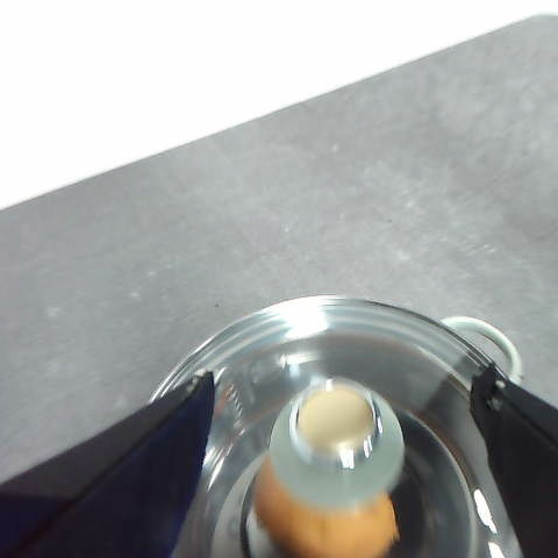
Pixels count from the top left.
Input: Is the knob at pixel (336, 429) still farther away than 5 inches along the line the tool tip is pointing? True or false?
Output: false
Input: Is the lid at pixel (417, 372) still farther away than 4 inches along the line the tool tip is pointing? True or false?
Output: true
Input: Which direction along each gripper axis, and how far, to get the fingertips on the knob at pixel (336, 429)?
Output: left by 0.2 inches; down by 3.4 inches; forward by 3.9 inches
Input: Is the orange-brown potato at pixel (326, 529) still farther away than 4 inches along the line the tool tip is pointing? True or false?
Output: true
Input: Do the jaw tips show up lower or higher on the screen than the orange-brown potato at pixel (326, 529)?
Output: higher
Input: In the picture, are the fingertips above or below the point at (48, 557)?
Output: above
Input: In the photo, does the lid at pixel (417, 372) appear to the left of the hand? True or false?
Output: false
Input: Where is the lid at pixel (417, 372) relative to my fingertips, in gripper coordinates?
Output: right by 2.1 inches; down by 4.8 inches; forward by 8.5 inches
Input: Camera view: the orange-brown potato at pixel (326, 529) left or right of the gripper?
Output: left
